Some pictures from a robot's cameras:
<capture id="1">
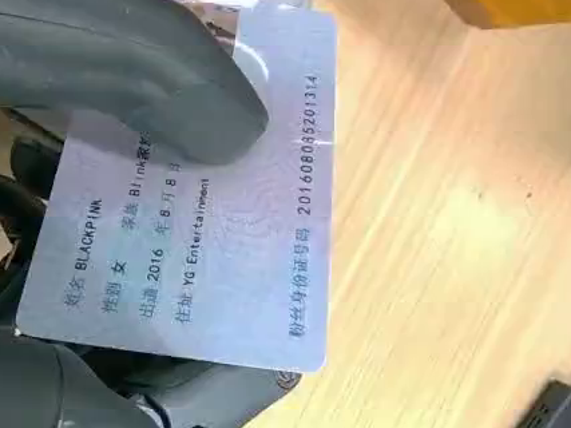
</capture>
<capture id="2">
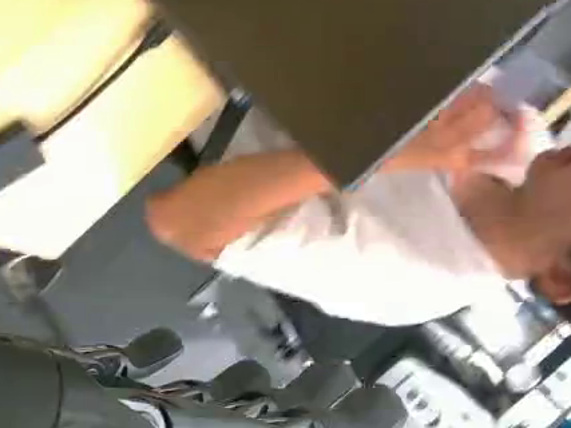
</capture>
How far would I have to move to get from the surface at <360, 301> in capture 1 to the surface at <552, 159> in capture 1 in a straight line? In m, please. About 0.150m
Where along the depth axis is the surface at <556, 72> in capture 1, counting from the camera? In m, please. About 0.314m
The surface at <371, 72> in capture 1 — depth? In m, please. About 0.236m
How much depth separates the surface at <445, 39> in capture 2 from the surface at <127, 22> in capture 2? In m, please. About 0.167m
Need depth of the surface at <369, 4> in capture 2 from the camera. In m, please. About 0.318m
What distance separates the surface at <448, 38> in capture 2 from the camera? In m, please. About 0.289m
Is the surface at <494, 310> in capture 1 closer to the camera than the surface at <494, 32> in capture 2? No
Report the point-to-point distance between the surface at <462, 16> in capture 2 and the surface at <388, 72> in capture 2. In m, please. About 0.045m
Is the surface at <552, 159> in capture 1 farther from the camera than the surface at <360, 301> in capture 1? Yes
